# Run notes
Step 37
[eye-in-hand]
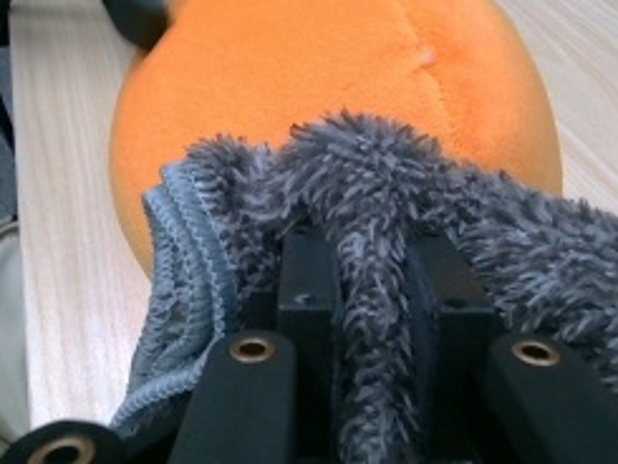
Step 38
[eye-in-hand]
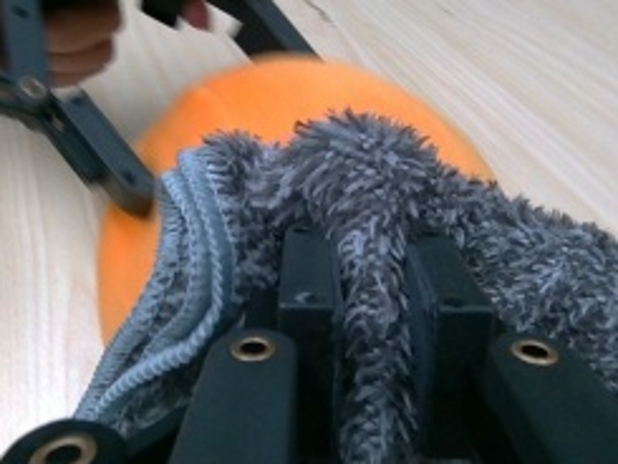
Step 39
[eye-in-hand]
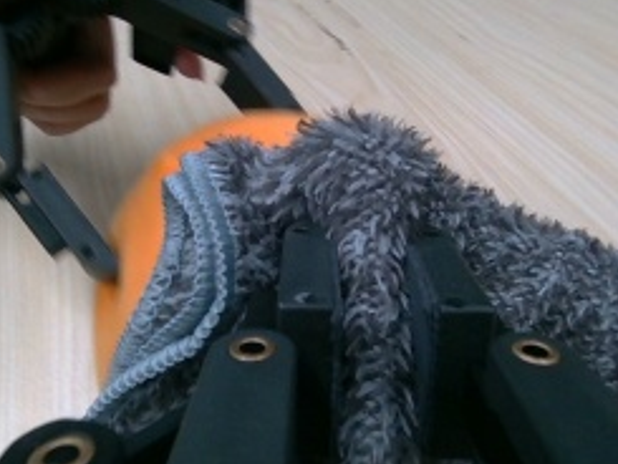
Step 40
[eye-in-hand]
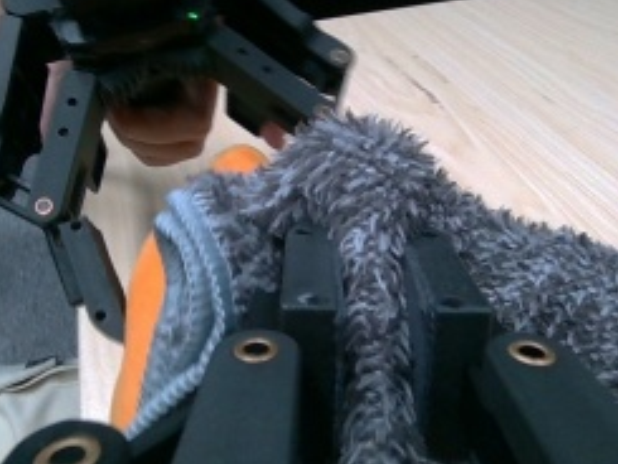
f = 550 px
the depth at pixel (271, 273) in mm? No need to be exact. 92 mm.
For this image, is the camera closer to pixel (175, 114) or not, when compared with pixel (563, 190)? Yes.
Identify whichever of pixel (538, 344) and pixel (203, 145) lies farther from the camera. Pixel (203, 145).
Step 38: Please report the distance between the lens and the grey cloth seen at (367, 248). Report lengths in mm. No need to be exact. 89 mm.
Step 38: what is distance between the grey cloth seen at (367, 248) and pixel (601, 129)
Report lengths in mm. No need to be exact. 253 mm.
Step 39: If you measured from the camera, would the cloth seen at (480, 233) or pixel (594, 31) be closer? The cloth seen at (480, 233).
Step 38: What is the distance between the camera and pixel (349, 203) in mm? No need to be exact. 94 mm.
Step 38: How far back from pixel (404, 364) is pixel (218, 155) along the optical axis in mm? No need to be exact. 22 mm.
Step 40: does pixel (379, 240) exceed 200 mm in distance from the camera No.
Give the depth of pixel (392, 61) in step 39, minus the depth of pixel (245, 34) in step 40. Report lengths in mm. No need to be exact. 173 mm.
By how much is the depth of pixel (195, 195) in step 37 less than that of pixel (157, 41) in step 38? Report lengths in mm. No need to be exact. 271 mm.
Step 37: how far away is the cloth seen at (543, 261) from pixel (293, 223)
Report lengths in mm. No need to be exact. 42 mm.
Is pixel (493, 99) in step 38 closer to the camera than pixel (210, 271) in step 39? No.
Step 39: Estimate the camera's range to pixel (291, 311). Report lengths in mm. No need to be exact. 73 mm.
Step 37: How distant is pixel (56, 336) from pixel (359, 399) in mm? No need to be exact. 140 mm.
